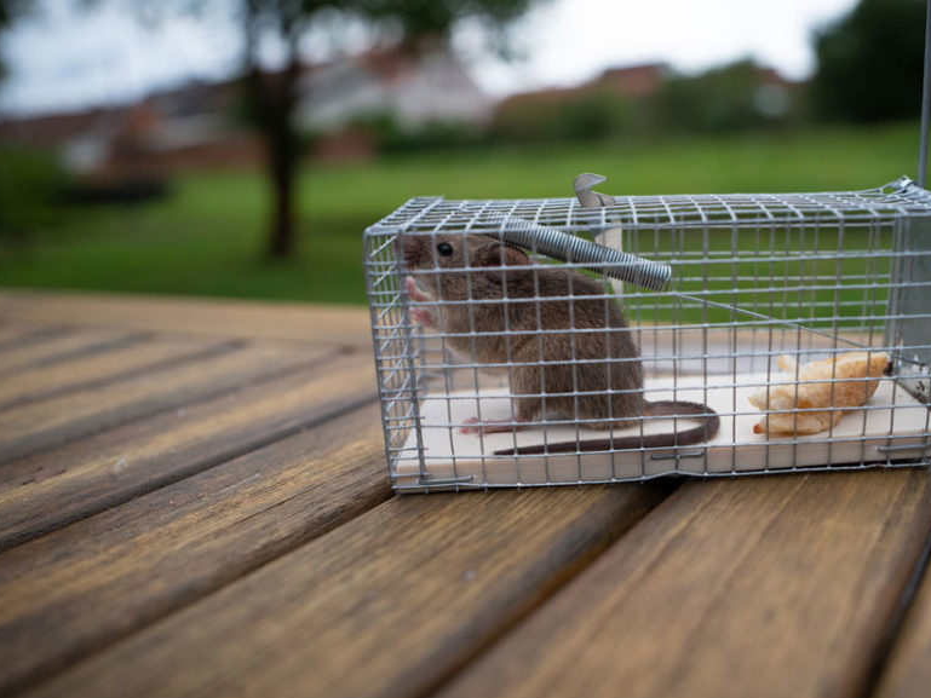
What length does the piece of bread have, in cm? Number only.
4.3
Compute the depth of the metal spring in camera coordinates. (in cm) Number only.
30.4
